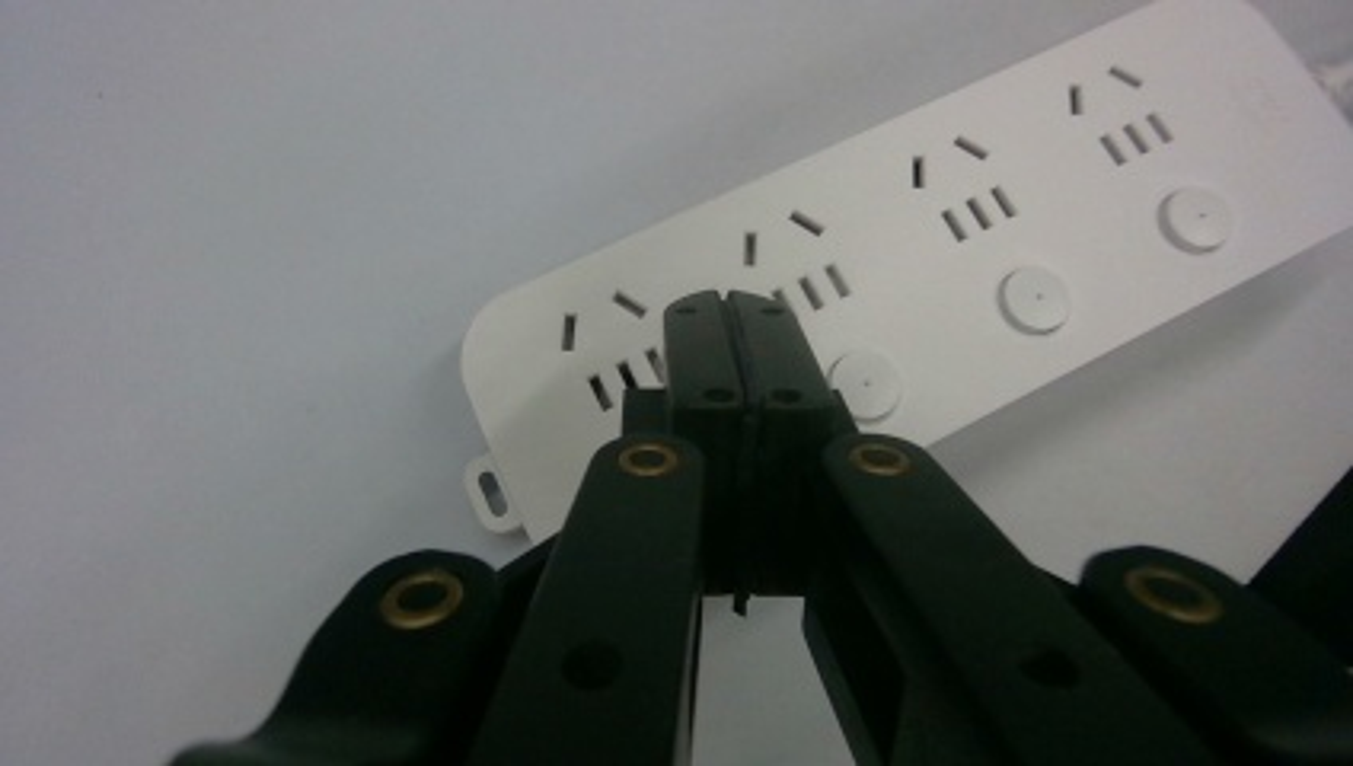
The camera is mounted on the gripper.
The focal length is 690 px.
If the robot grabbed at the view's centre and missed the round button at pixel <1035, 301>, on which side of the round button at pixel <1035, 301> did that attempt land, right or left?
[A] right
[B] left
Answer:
B
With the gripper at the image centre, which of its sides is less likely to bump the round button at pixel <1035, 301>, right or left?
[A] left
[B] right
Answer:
A
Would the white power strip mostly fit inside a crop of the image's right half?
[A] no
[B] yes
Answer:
B
